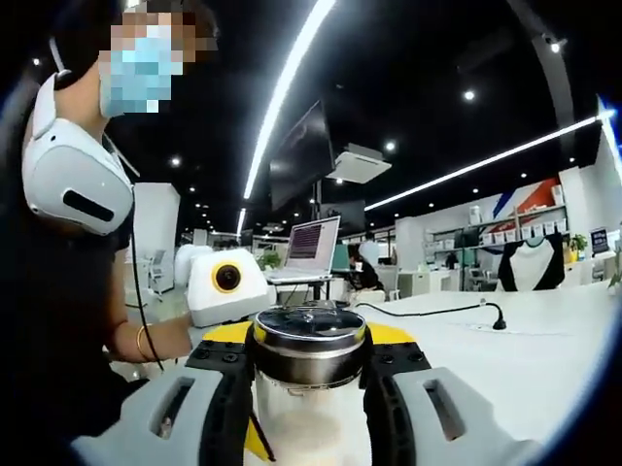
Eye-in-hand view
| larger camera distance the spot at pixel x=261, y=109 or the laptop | spot at pixel x=261, y=109 |
